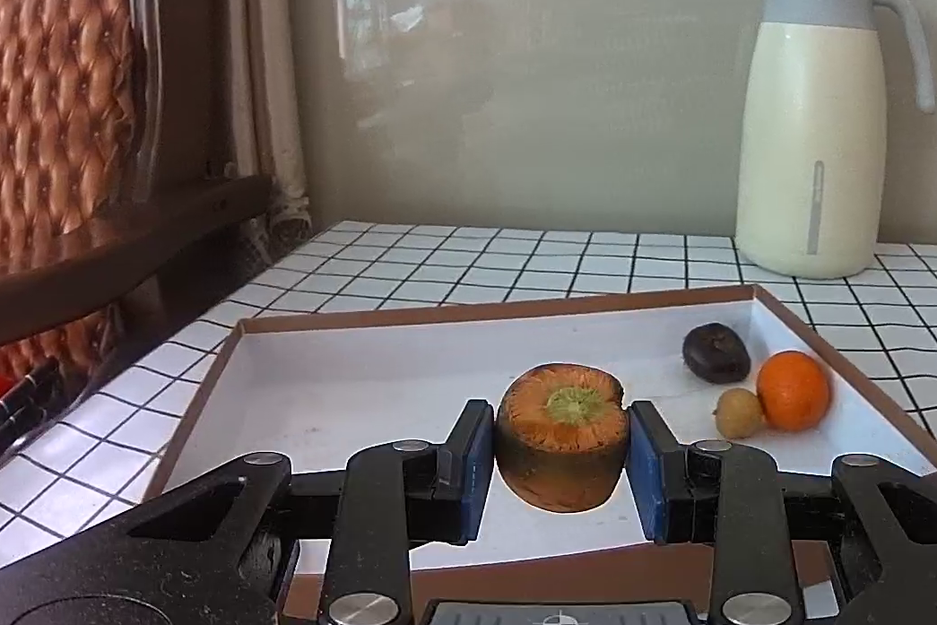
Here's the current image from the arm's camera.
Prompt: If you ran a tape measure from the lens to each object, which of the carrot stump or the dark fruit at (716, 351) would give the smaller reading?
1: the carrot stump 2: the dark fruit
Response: 1: the carrot stump

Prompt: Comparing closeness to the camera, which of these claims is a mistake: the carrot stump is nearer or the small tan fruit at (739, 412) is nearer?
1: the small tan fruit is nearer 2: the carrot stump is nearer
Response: 1: the small tan fruit is nearer

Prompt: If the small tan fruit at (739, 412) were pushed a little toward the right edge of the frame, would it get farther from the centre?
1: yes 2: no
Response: 1: yes

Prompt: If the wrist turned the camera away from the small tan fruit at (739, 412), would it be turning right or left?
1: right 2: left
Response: 2: left

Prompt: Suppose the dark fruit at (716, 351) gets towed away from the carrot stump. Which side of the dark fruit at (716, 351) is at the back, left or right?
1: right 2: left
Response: 2: left

